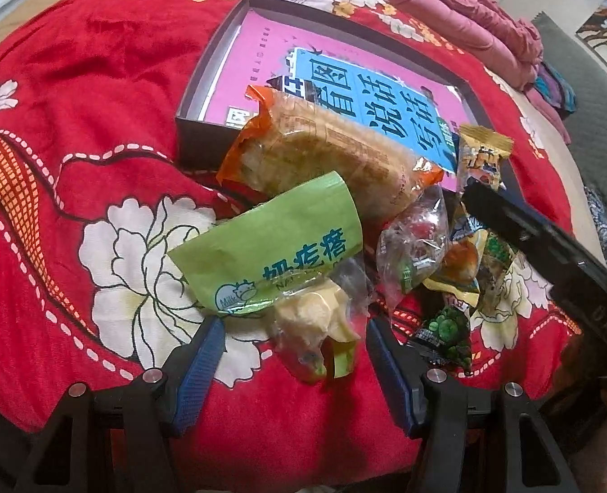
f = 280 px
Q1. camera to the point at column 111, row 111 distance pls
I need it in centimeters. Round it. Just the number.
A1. 13

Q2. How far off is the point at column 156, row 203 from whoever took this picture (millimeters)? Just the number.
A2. 121

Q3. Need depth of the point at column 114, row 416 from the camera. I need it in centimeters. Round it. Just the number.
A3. 6

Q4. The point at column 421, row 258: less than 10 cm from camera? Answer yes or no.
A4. No.

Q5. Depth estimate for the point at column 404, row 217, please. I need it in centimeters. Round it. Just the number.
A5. 14

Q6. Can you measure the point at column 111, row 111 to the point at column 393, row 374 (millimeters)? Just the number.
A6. 199

